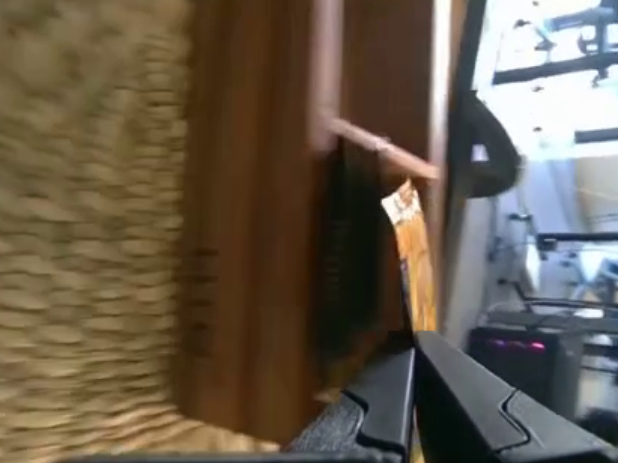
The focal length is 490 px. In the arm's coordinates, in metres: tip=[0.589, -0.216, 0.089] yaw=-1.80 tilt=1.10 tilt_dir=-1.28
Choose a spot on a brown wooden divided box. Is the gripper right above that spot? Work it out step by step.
Brown wooden divided box: pixel (292, 66)
Where the gripper would land: (302, 346)
Gap right in the picture ≈ -0.009 m
Gap up in the picture ≈ 0.072 m
Picture right, in the arm's axes = (cos(yaw), sin(yaw)) = (cos(-1.80), sin(-1.80)) = (-0.227, -0.974)
Picture up, in the arm's axes = (-sin(yaw), cos(yaw)) = (0.974, -0.227)
Move = gap right * picture right + gap up * picture up = -0.009 * (-0.227, -0.974) + 0.072 * (0.974, -0.227) = (0.072, -0.008) m
New position = tip + move = (0.589, -0.216) + (0.072, -0.008) = (0.661, -0.224) m
Distance to move = sqrt(0.072^2 + (-0.008)^2) = 0.072 m
Lined up (within 0.02 m)? 0.072 >= 0.02, so no
